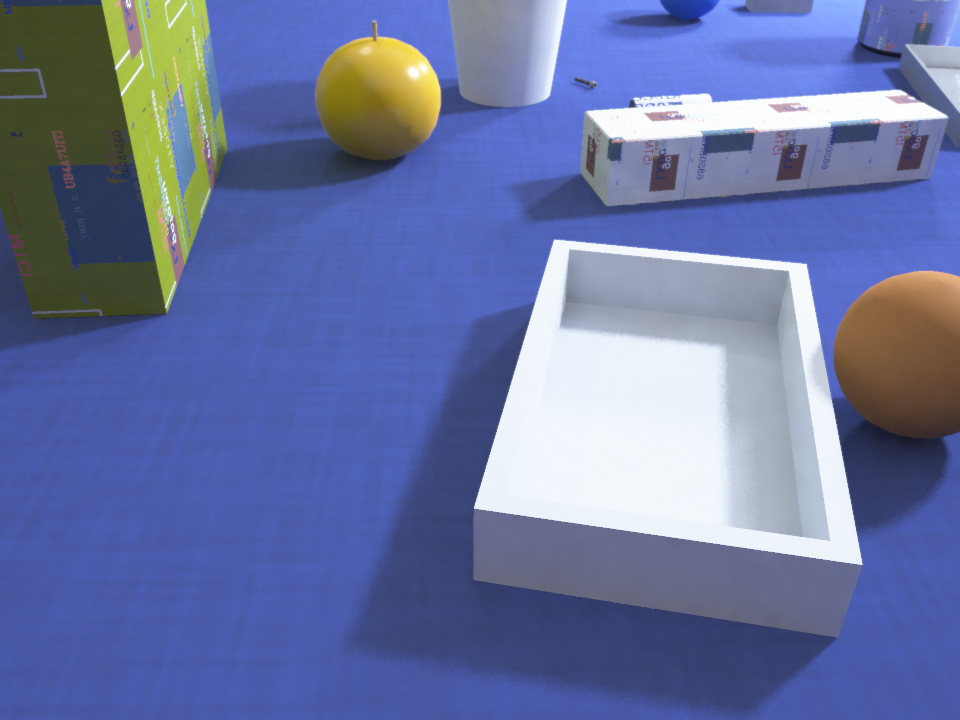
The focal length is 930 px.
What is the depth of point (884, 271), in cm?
42.7
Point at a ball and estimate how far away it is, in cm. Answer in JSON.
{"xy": [904, 354], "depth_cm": 29.5}
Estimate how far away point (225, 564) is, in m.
0.28
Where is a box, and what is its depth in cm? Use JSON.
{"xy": [758, 146], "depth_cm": 48.1}
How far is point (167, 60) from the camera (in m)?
0.41
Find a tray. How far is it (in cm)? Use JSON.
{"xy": [672, 437], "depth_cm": 32.1}
